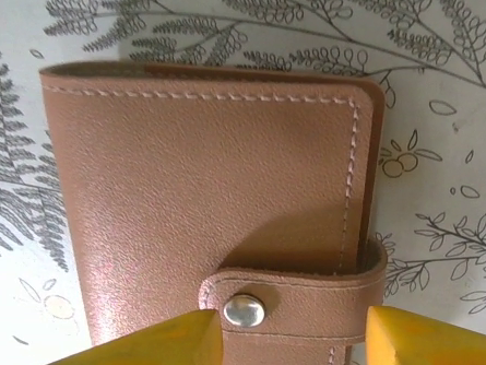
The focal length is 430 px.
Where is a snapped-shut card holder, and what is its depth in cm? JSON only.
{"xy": [199, 176], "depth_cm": 9.4}
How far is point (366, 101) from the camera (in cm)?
8.5
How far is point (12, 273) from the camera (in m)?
0.138
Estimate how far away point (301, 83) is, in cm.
8.7
